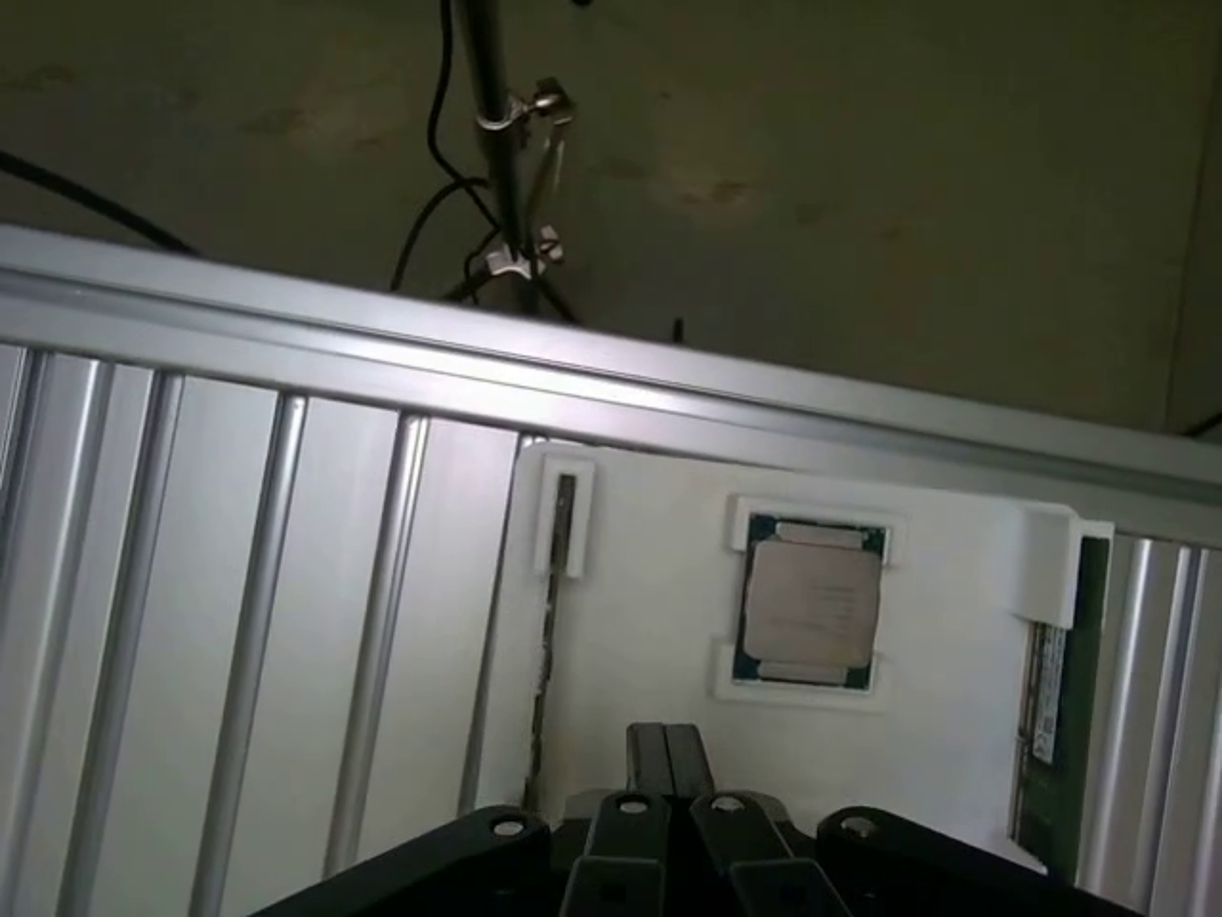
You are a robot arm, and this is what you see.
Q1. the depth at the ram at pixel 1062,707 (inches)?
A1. Approx. 9.4 inches

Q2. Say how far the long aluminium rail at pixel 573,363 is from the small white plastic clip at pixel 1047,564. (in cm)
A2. Approx. 16.9 centimeters

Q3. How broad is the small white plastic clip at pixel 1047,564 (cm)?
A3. Approx. 1.9 centimeters

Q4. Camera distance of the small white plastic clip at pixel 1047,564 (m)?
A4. Approx. 0.244 meters

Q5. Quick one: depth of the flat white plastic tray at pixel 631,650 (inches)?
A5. Approx. 9.6 inches

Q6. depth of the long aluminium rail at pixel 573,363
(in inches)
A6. Approx. 10.0 inches

